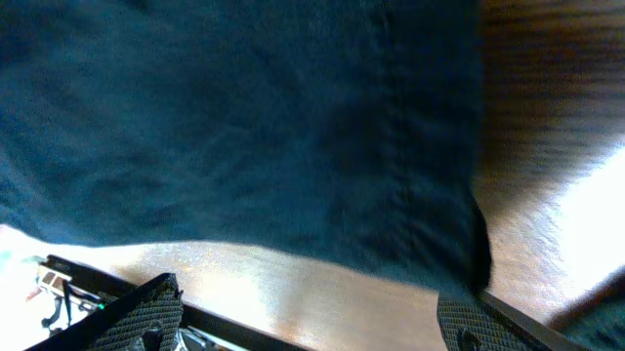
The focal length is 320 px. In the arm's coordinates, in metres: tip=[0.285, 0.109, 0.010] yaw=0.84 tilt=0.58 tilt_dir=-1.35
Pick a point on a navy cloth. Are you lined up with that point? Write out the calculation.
Navy cloth: at (255, 122)
Spot straight below the gripper: (328, 240)
Gap right in the picture: about -0.022 m
Gap up in the picture: about 0.042 m
Picture right, in the arm's axes = (cos(yaw), sin(yaw)) = (cos(0.84), sin(0.84)) = (0.667, 0.745)
Picture up, in the arm's axes = (-sin(yaw), cos(yaw)) = (-0.745, 0.667)
Move = gap right * picture right + gap up * picture up = -0.022 * (0.667, 0.745) + 0.042 * (-0.745, 0.667) = (-0.046, 0.012) m
Goal = tip + move = (0.285, 0.109) + (-0.046, 0.012) = (0.239, 0.121) m
Distance to move = sqrt((-0.046)^2 + 0.012^2) = 0.048 m
Lined up (within 0.02 m)? 0.048 >= 0.02, so no
